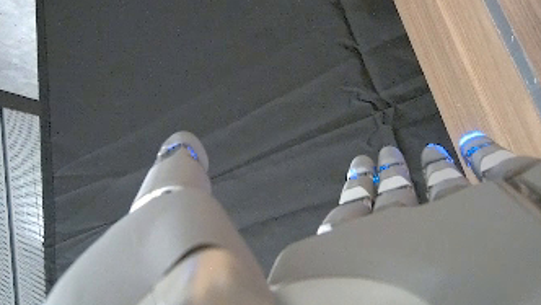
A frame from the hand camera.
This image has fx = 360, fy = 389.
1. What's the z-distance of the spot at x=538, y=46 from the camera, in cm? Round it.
20 centimetres.
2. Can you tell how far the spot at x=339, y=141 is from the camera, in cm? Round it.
63 centimetres.
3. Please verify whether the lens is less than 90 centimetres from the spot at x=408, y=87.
Yes.
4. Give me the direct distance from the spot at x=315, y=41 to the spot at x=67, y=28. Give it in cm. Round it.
70 centimetres.
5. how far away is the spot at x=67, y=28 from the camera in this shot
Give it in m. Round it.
0.96 metres.
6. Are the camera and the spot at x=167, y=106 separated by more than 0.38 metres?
Yes.
